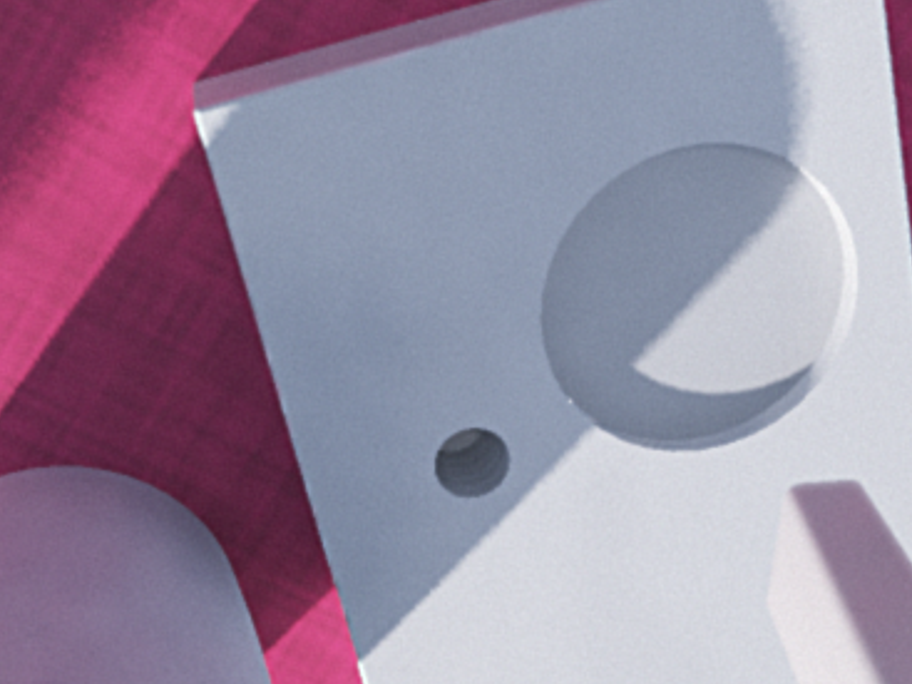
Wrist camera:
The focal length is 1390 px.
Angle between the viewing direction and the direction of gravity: 24°
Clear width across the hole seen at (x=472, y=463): 0.4in
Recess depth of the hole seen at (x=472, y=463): 0.6in
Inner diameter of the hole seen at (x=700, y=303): 1.7in
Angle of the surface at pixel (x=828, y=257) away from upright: 88°
